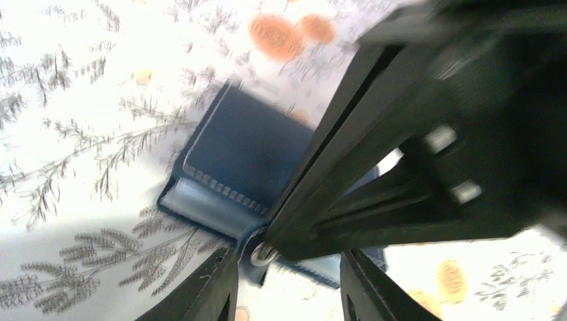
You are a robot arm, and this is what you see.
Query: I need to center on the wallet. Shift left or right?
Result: left
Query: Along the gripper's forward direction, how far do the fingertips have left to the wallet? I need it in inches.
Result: 2.2
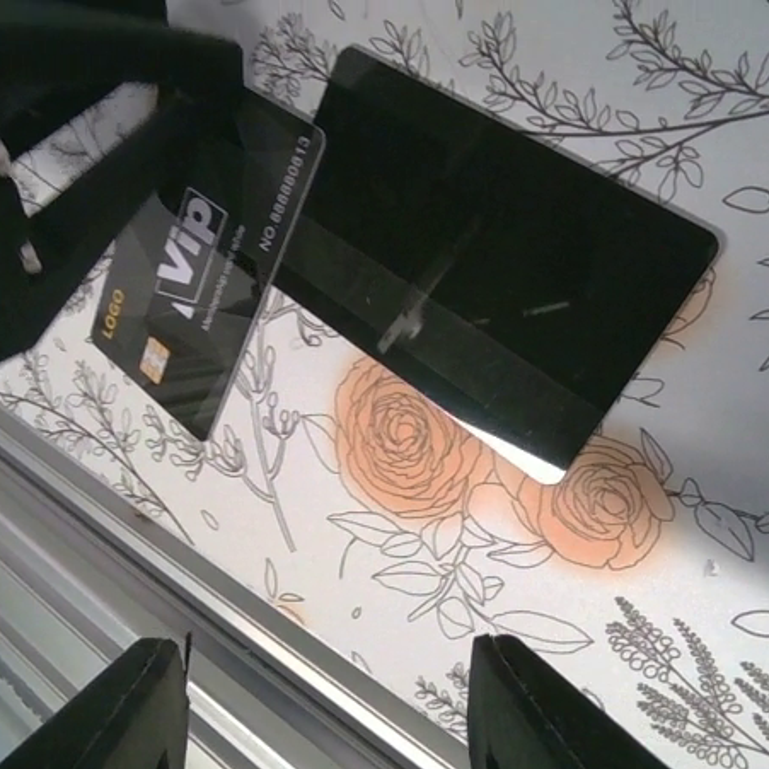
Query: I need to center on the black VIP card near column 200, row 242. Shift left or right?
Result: left
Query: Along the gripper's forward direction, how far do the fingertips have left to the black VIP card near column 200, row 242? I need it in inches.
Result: 4.5
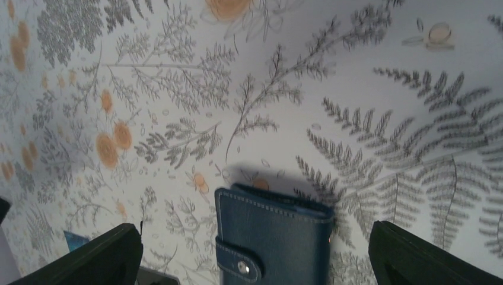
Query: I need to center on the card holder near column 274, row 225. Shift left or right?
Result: right
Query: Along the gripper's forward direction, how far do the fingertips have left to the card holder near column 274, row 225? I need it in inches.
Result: 1.7
